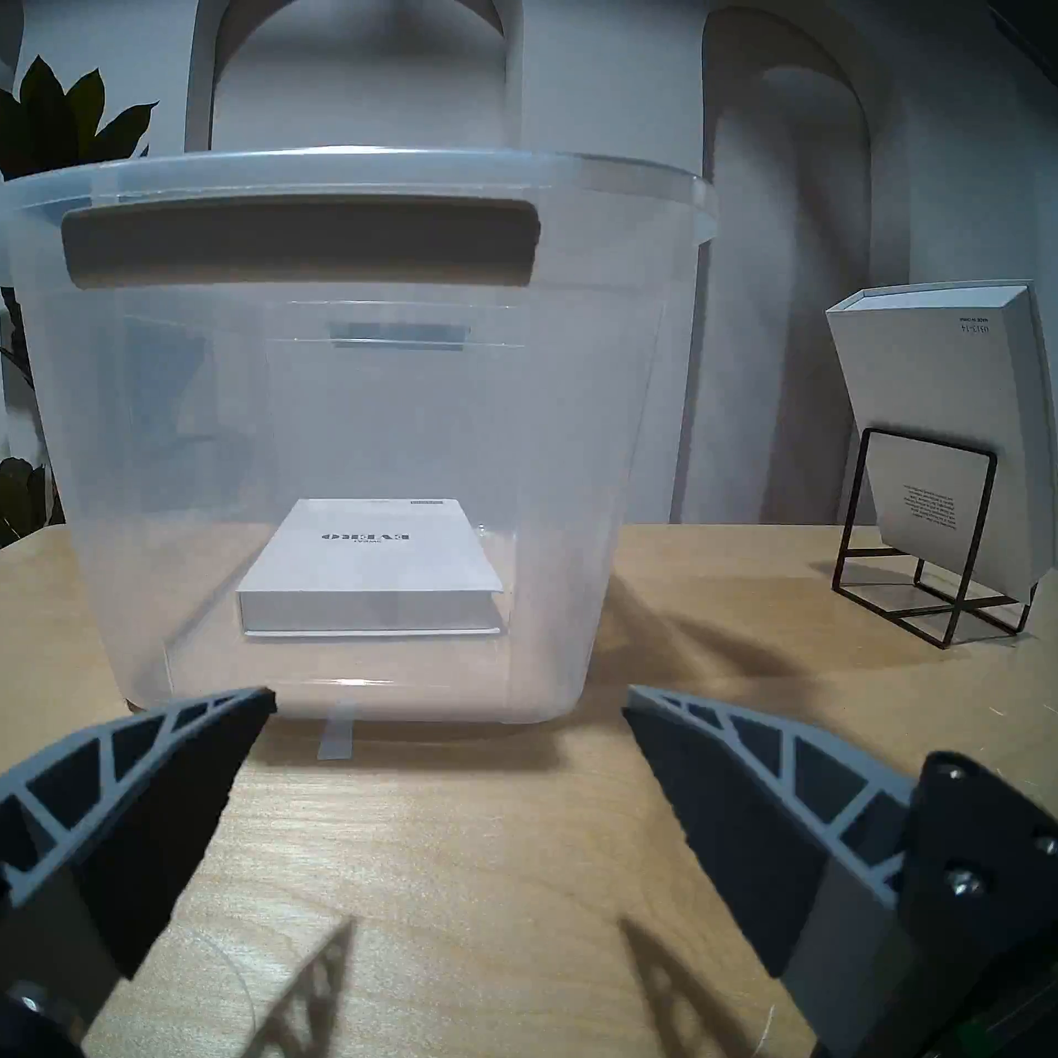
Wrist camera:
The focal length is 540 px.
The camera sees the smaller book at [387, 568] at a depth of 22 centimetres.
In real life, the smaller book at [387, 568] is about 10 centimetres long.
